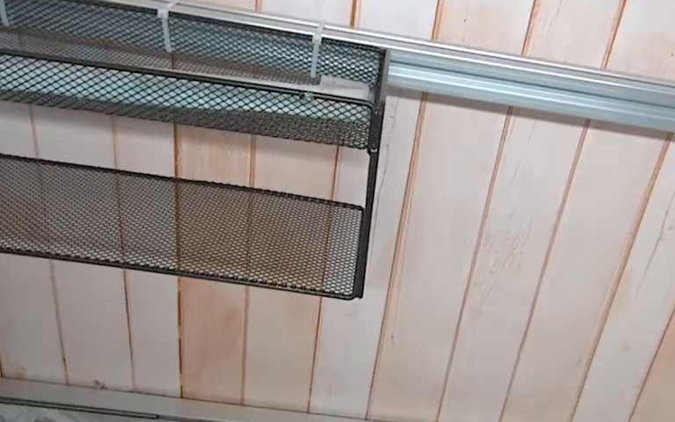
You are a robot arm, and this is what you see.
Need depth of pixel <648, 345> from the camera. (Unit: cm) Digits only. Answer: 55.7
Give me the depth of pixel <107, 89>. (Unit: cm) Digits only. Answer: 34.8
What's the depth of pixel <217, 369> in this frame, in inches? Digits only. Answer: 24.9
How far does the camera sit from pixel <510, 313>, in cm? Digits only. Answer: 55.8
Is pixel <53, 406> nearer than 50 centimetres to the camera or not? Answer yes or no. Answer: No.
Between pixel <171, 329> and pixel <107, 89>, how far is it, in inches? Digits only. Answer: 12.6
